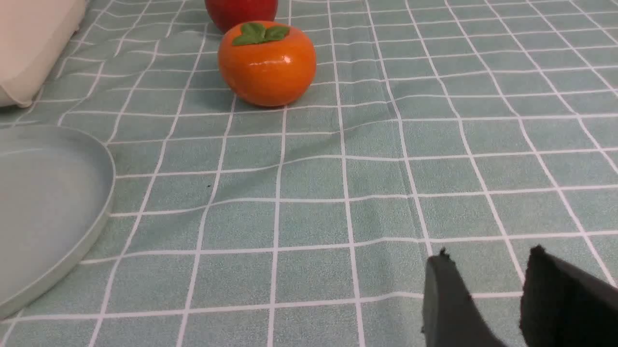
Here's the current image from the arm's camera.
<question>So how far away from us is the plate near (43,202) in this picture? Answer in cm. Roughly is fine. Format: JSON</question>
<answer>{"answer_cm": 32}</answer>
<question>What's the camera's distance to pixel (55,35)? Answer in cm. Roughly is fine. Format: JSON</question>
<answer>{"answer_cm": 45}</answer>
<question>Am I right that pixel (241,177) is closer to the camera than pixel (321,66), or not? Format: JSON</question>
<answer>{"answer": true}</answer>
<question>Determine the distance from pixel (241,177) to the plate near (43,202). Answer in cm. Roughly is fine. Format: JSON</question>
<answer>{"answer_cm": 14}</answer>
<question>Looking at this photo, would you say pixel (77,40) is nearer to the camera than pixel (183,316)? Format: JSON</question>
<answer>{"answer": false}</answer>
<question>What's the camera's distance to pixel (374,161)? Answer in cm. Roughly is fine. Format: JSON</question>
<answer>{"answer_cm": 33}</answer>
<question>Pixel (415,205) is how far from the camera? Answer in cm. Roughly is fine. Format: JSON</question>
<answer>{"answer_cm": 30}</answer>
